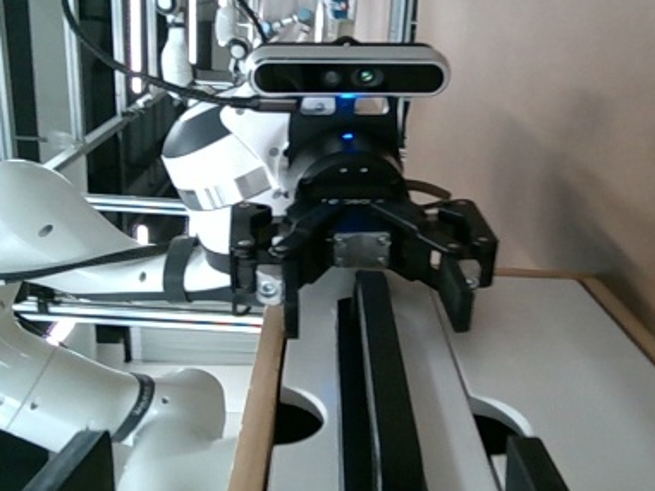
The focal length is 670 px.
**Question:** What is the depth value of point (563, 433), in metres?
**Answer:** Roughly 0.254 metres from the viewpoint.

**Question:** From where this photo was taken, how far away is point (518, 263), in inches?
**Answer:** Point (518, 263) sits about 23.1 inches away.

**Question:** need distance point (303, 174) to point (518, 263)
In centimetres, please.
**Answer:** Around 29.4 centimetres, point to point.

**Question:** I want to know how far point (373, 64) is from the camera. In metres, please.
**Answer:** That's 0.353 metres.

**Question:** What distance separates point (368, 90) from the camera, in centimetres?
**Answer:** The depth is 36.0 centimetres.

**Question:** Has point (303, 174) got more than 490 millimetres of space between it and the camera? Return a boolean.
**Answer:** false

